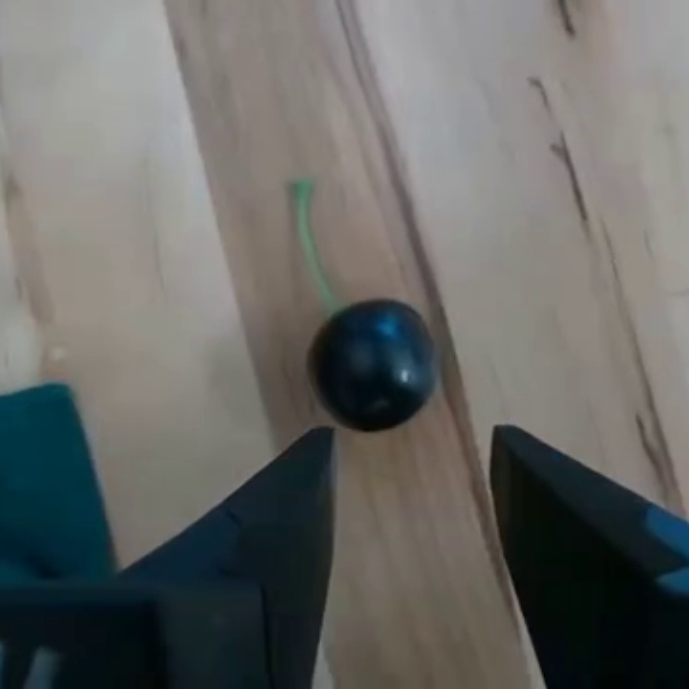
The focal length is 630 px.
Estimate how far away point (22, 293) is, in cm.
14.6
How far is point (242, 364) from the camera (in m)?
0.14
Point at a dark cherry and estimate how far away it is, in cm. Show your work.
Location: (374, 366)
Endpoints: (350, 307), (396, 423)
Size in pixels = √((396 − 350)² + (423 − 307)²) = 125 px
Real size ≈ 2.4 cm
Distance = focal length × real size ÷ size in pixels = 630 × 2.4 ÷ 125 = 12.1 cm
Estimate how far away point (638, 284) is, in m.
0.12
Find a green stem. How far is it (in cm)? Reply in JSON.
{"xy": [301, 188], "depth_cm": 13.4}
